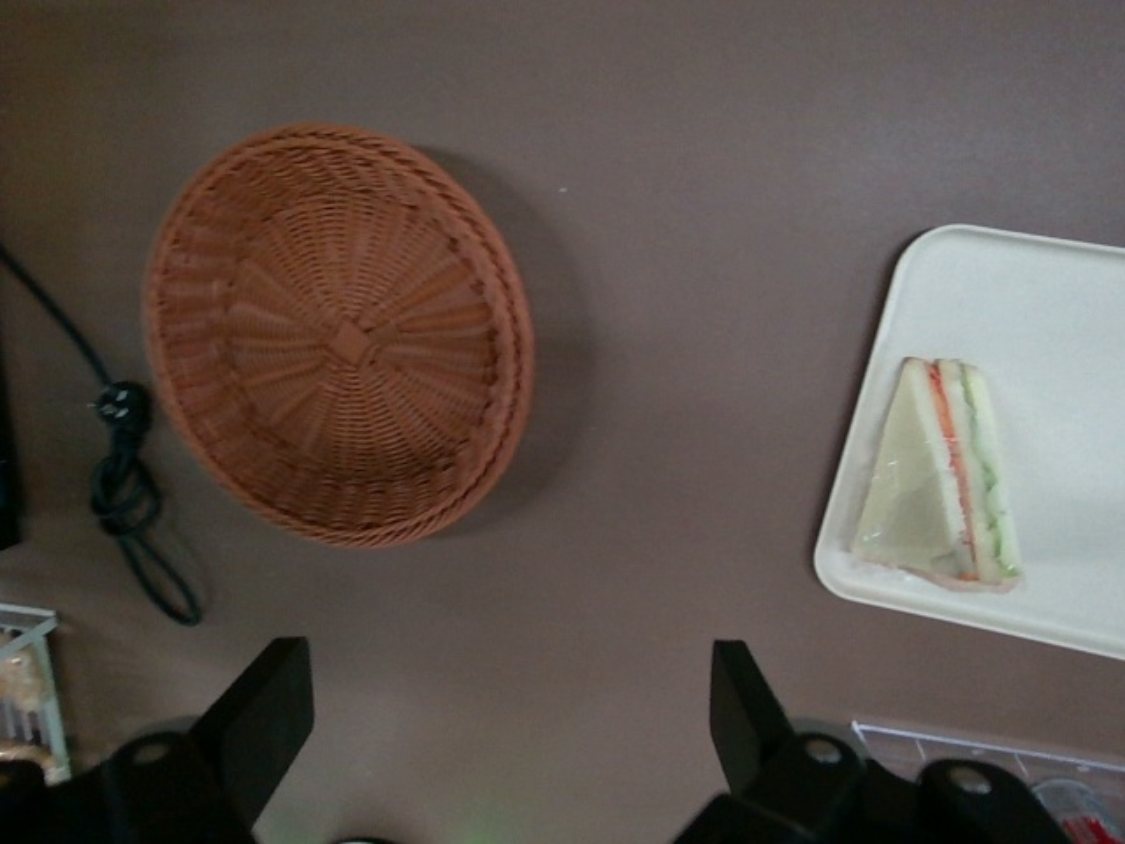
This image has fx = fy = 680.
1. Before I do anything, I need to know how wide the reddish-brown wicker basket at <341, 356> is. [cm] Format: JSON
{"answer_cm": 28.6}
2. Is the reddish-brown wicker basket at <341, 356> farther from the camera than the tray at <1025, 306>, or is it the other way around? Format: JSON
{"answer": "reddish-brown wicker basket"}
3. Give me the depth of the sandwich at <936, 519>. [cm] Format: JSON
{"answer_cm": 39.5}
